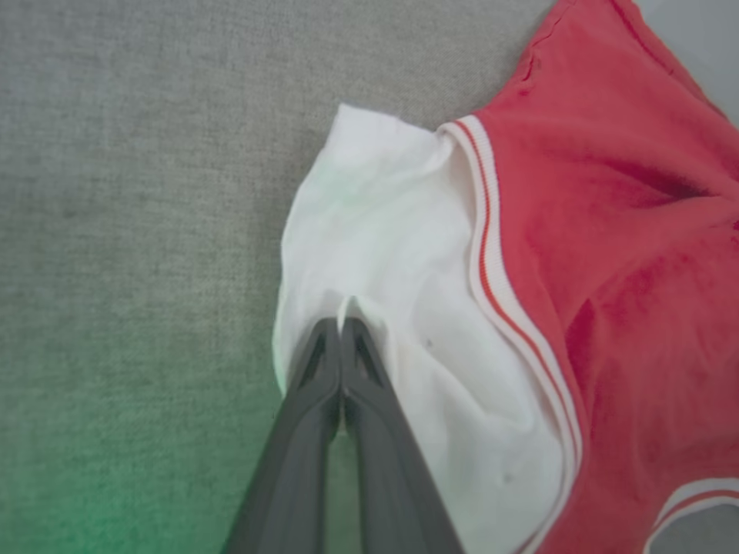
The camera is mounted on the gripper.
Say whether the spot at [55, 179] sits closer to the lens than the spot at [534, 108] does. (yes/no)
Yes.
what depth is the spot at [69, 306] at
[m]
0.083
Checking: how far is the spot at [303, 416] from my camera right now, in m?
0.068
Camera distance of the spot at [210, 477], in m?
0.087
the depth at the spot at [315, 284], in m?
0.107
